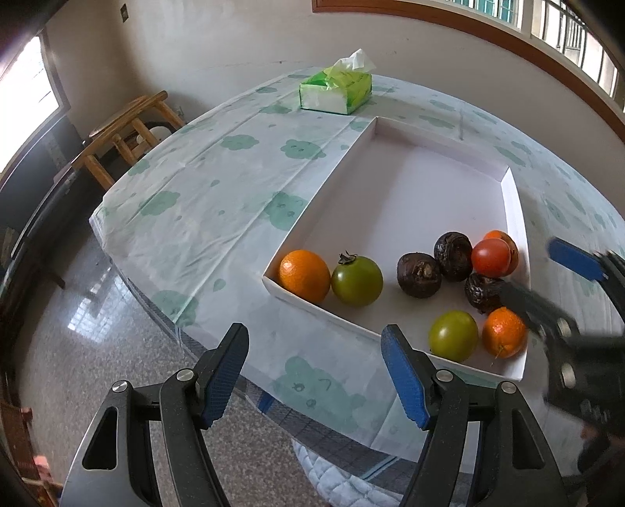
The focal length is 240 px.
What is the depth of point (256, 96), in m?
0.43
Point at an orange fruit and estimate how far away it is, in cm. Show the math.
Location: (304, 273)
Edges: (281, 261), (329, 287)
Size in pixels = sqrt((329 - 281)^2 + (287 - 261)^2) = 55 px
True size: about 3.8 cm
Distance = focal length * true size / size in pixels = 240 * 3.8 / 55 = 16.6 cm
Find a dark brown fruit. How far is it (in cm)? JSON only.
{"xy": [420, 279], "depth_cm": 16.1}
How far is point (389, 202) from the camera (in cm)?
23.0
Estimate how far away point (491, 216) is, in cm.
22.0
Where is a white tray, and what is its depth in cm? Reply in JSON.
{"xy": [404, 185], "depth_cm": 24.4}
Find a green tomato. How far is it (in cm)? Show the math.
Location: (356, 277)
Edges: (333, 270), (381, 291)
Size in pixels = sqrt((381 - 333)^2 + (291 - 270)^2) = 52 px
True size: about 3.6 cm
Distance = focal length * true size / size in pixels = 240 * 3.6 / 52 = 16.6 cm
